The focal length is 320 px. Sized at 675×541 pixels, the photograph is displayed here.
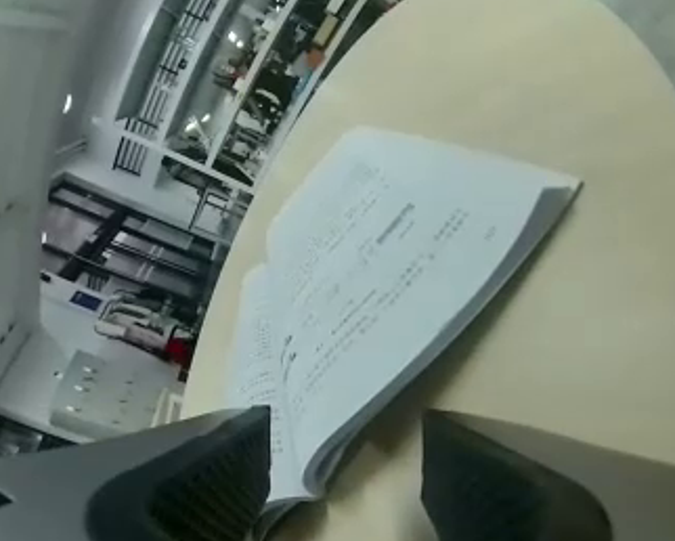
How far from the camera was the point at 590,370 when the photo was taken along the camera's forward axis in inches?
3.06

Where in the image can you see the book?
[393,250]

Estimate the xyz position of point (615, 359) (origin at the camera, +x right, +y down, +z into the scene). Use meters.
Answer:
(0.079, 0.026, 0.072)

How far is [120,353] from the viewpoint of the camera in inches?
163.18

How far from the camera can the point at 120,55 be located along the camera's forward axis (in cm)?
604.9

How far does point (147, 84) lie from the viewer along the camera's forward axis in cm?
233.5

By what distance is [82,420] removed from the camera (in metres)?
2.828

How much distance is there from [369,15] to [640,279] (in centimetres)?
309.6

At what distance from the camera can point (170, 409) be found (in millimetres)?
1643

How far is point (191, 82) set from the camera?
2.156 m

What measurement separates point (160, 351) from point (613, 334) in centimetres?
538.0

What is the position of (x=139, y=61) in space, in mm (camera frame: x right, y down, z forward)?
(-1497, -1553, 1903)

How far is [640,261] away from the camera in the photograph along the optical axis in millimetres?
73

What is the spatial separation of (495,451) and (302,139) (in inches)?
24.09
